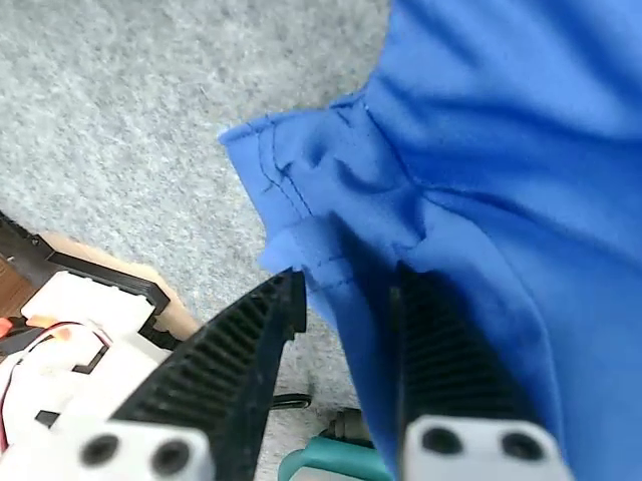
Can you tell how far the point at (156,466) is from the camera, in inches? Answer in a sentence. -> The point at (156,466) appears at a camera distance of 2.9in.
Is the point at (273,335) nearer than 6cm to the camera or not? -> No
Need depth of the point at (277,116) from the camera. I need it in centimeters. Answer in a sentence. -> The distance between the lens and the point at (277,116) is 13.1cm.
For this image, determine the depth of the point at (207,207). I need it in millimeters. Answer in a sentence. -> Looking through the camera, the point at (207,207) is about 170mm away.
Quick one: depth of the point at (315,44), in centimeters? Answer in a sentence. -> In this image, the depth of the point at (315,44) is roughly 11.5cm.
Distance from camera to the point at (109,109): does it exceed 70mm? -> Yes
